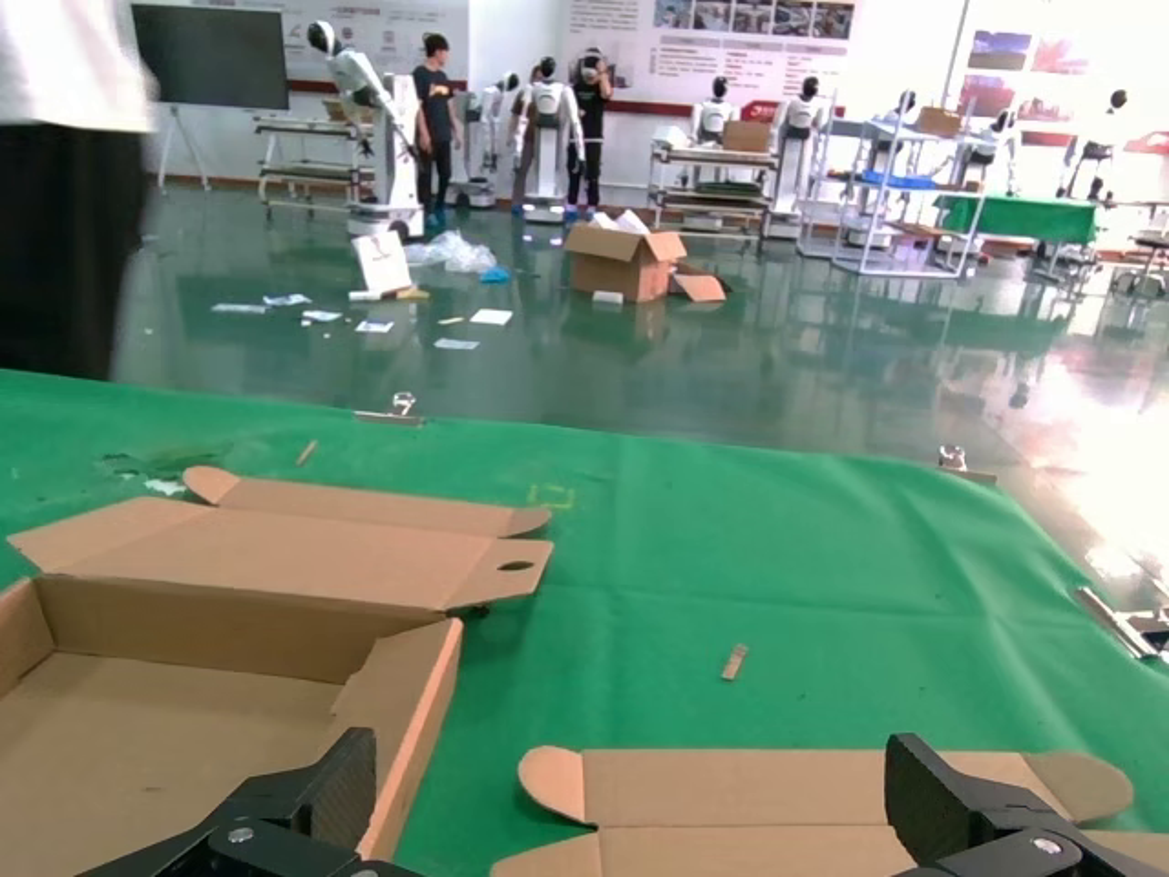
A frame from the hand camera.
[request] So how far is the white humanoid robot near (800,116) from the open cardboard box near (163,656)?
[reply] about 540.0 cm
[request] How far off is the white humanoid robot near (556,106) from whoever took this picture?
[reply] about 493.7 cm
